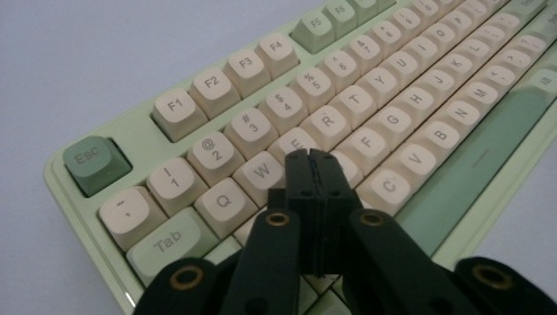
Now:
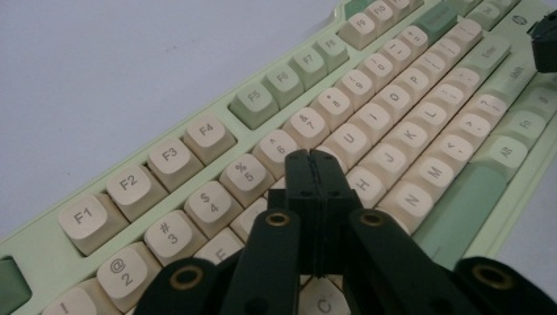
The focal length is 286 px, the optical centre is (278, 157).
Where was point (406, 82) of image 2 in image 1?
[451, 22]
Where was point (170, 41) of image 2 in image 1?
out of view
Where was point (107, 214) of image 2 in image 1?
[195, 105]
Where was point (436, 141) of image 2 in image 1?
[480, 71]
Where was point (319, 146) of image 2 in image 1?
[375, 68]
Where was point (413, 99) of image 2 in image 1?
[457, 37]
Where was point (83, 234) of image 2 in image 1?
[176, 119]
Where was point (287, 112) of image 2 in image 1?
[343, 41]
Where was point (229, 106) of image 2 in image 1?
[290, 35]
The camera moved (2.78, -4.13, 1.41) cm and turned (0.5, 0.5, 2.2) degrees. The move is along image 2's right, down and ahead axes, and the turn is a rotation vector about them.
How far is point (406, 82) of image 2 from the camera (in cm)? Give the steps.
Match in image 1: (451, 22)
Lens distortion: small
Corrected for the turn = (451, 22) rotated by (-0.5, -0.5, -2.2) degrees = (442, 19)
Parallax in y = 19 - 82 = -63 px
Pixels from centre = 19 - 157 = -138 px
Depth = (focal length * move down - pixels from centre * move ahead) / parallax = (286 * (-4.13) - (-138) * 1.41) / (-63) = (-1181.18 - (-194.58)) / (-63) = -986.6 / (-63) = 15.7 cm
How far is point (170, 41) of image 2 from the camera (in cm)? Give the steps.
Match in image 1: out of view, so can't triangulate
Depth by eye ~ 21.7 cm
